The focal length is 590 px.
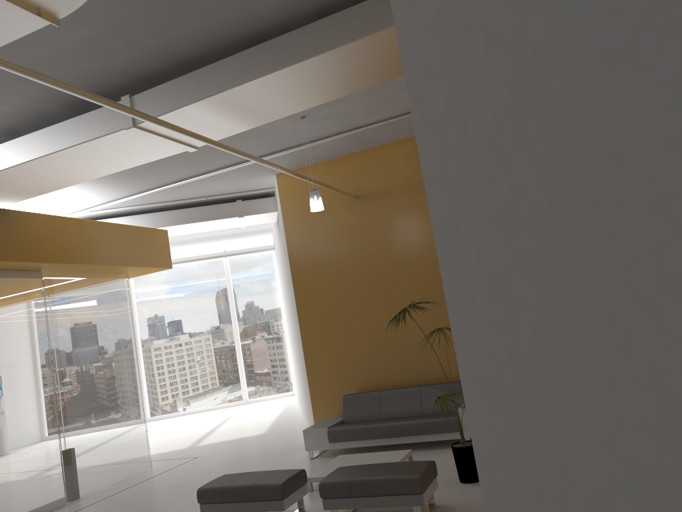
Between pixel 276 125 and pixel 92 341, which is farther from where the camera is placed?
pixel 92 341

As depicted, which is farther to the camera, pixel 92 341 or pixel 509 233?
pixel 92 341

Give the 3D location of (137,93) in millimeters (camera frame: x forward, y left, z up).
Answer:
(6113, 2106, 1679)

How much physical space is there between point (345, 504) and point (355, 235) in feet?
15.8

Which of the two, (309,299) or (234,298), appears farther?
(234,298)

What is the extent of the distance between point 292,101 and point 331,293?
433 centimetres

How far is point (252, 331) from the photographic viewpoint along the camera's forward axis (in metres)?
17.6

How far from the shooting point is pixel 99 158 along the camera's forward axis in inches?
253

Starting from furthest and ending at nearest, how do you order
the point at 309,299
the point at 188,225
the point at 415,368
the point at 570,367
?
1. the point at 188,225
2. the point at 309,299
3. the point at 415,368
4. the point at 570,367

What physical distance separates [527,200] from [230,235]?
14076mm

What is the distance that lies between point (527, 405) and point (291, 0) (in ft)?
14.3

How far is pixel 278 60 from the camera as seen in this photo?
201 inches

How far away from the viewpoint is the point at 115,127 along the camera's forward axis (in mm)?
5766

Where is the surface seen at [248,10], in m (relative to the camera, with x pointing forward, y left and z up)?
(4.91, 0.77, 2.04)

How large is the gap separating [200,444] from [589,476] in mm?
11283

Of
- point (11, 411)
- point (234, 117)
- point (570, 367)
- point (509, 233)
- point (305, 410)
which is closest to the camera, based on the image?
point (570, 367)

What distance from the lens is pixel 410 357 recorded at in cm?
902

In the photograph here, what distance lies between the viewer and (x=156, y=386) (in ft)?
55.9

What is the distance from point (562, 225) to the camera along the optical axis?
1.07 m

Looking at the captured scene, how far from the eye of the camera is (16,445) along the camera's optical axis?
25.1 feet

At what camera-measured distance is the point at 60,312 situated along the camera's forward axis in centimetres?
869

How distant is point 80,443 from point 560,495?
874 cm

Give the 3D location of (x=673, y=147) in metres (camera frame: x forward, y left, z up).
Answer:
(0.77, -0.43, 0.14)
